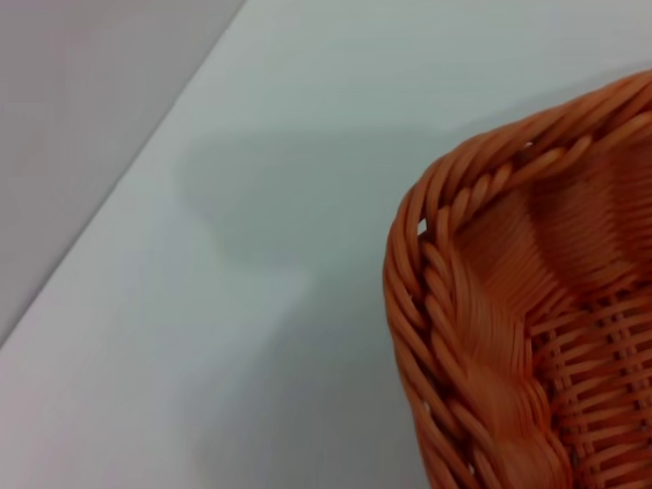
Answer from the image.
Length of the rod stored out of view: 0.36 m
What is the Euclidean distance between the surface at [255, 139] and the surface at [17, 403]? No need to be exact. Approximately 6 in.
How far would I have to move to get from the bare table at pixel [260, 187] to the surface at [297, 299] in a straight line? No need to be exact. Approximately 2 in.
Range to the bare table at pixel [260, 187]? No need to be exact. Approximately 12 in.
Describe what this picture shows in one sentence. A reddish-brown woven basket, partly cut off at the right, sits on a plain white surface with soft shadows beside it and a grey area in the upper left corner.
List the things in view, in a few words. Woven basket, white surface, grey area, shadows
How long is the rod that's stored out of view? The rod is 0.36 m long.
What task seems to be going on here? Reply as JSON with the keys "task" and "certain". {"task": "unclear, possibly moving toward or away from a woven basket", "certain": false}
